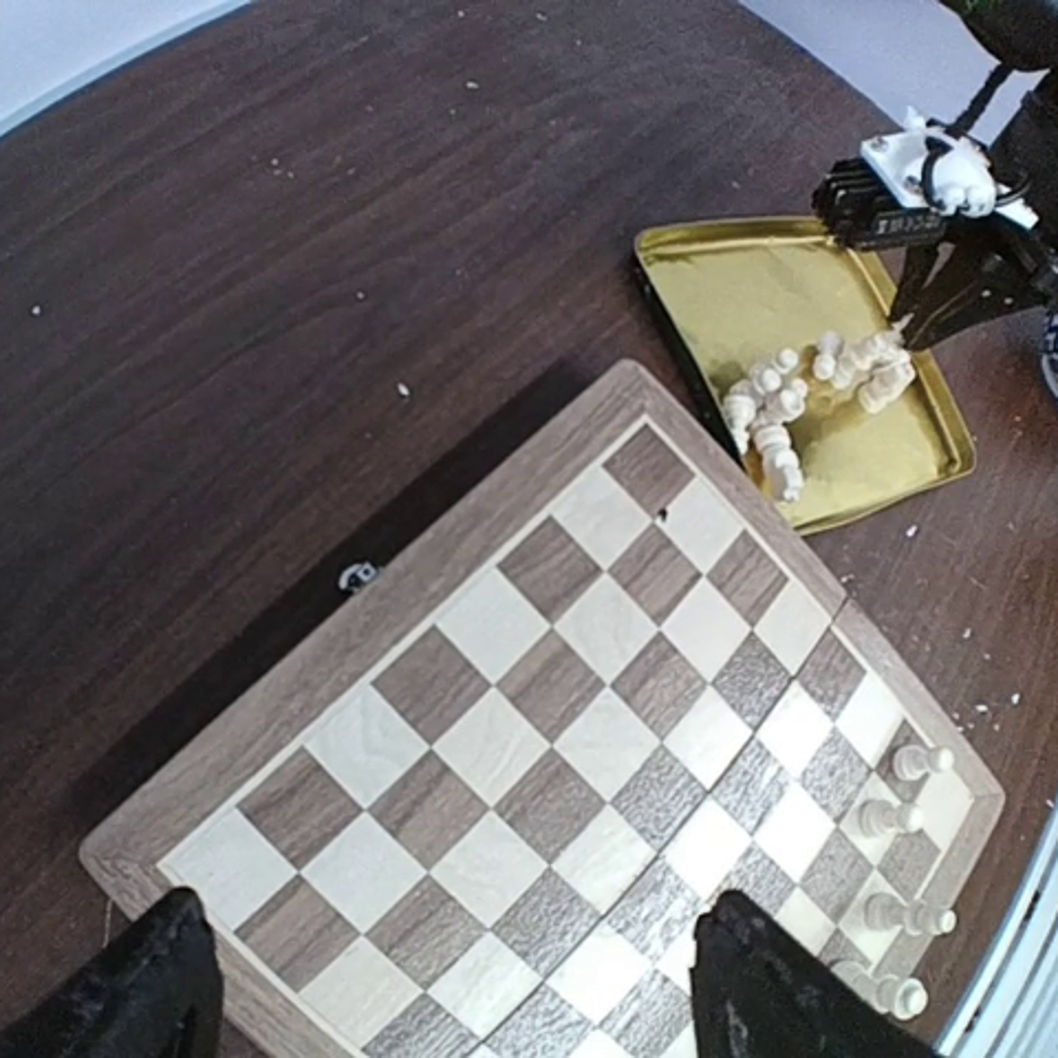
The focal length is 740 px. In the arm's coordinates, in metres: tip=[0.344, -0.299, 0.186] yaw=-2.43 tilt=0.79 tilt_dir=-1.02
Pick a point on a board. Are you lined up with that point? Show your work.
Board: at (602, 710)
Spot straight below the gripper: (389, 864)
Error right in the picture ≈ 0.075 m
Error up in the picture ≈ 0.054 m
Picture right, in the arm's axes = (cos(yaw), sin(yaw)) = (cos(-2.43), sin(-2.43)) = (-0.757, -0.653)
Picture up, in the arm's axes = (-sin(yaw), cos(yaw)) = (0.653, -0.757)
Move = error right * picture right + error up * picture up = 0.075 * (-0.757, -0.653) + 0.054 * (0.653, -0.757) = (-0.022, -0.090) m
New position = tip + move = (0.344, -0.299) + (-0.022, -0.090) = (0.322, -0.389) m
Length of the move = sqrt((-0.022)^2 + (-0.090)^2) = 0.093 m
Lined up (within 0.02 m)? 0.093 >= 0.02, so no
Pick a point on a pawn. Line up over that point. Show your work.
Pawn: at (911, 761)
Spot straight below the gripper: (389, 864)
Error right in the picture ≈ 0.221 m
Error up in the picture ≈ 0.026 m
Picture right, in the arm's axes = (cos(yaw), sin(yaw)) = (cos(-2.43), sin(-2.43)) = (-0.757, -0.653)
Picture up, in the arm's axes = (-sin(yaw), cos(yaw)) = (0.653, -0.757)
Move = error right * picture right + error up * picture up = 0.221 * (-0.757, -0.653) + 0.026 * (0.653, -0.757) = (-0.150, -0.164) m
New position = tip + move = (0.344, -0.299) + (-0.150, -0.164) = (0.194, -0.463) m
Length of the move = sqrt((-0.150)^2 + (-0.164)^2) = 0.222 m
Lined up before the move (within 0.02 m)? 0.222 >= 0.02, so no
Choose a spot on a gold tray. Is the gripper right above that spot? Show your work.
Gold tray: at (741, 287)
Spot straight below the gripper: (389, 864)
Error right in the picture ≈ 0.183 m
Error up in the picture ≈ 0.280 m
Picture right, in the arm's axes = (cos(yaw), sin(yaw)) = (cos(-2.43), sin(-2.43)) = (-0.757, -0.653)
Picture up, in the arm's axes = (-sin(yaw), cos(yaw)) = (0.653, -0.757)
Move = error right * picture right + error up * picture up = 0.183 * (-0.757, -0.653) + 0.280 * (0.653, -0.757) = (0.044, -0.331) m
New position = tip + move = (0.344, -0.299) + (0.044, -0.331) = (0.388, -0.630) m
Length of the move = sqrt(0.044^2 + (-0.331)^2) = 0.334 m
Lined up (within 0.02 m)? 0.334 >= 0.02, so no
